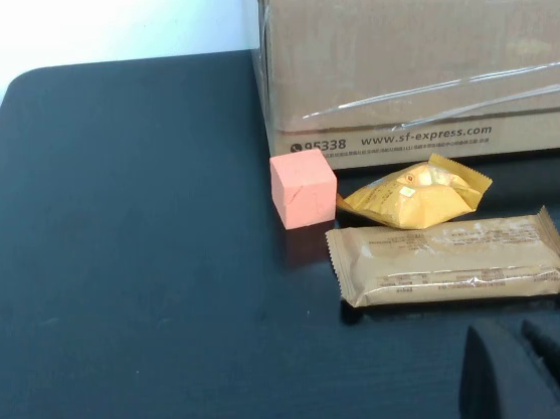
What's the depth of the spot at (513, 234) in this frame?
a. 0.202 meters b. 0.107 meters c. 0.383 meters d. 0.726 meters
c.
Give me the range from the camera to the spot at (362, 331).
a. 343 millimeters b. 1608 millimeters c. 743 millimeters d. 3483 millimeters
a.
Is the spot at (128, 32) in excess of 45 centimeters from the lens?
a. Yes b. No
a.
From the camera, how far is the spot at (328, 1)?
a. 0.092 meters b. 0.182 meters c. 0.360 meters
c.
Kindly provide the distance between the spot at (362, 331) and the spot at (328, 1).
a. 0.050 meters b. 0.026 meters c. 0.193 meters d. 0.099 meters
c.
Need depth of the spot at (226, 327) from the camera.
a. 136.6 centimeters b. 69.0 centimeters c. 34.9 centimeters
c.
